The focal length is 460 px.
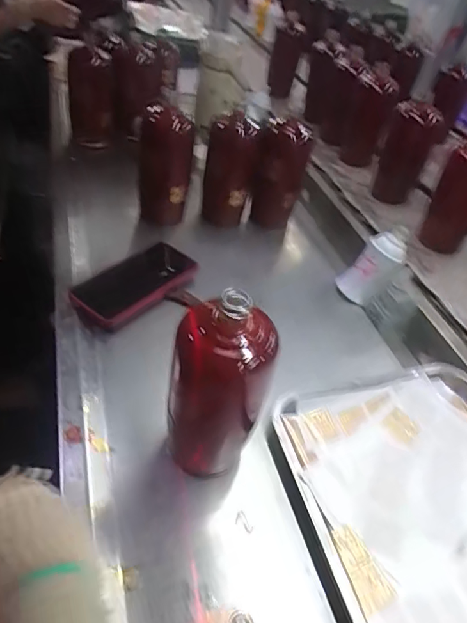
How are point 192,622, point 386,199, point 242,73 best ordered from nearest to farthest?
point 192,622, point 386,199, point 242,73

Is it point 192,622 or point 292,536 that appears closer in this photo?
point 192,622

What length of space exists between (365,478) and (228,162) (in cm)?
52.8

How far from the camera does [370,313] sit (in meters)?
0.657

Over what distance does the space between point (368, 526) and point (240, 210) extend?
1.741 ft

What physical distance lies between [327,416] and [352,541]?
0.125 m

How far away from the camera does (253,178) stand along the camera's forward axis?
30.40 inches

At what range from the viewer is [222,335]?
34.3cm

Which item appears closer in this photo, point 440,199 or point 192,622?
point 192,622

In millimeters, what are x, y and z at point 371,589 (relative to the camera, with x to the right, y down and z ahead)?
(114, 230, 382)

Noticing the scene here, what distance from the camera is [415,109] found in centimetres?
80.4

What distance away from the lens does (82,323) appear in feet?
1.792

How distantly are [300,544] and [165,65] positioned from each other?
92.9cm

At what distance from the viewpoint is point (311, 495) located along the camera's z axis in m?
0.423

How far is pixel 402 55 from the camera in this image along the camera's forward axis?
1224 millimetres

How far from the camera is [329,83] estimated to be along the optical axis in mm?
1027

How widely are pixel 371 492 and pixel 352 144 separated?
0.748 metres

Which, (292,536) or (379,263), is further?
(379,263)

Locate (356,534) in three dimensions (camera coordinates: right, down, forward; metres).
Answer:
(0.110, 0.200, 0.413)

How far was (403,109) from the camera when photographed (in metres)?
0.813

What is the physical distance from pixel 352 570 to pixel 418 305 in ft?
1.168

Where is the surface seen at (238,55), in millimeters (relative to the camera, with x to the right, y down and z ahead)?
(13, -622, 1121)

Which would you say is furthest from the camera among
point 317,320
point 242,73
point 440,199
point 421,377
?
point 242,73
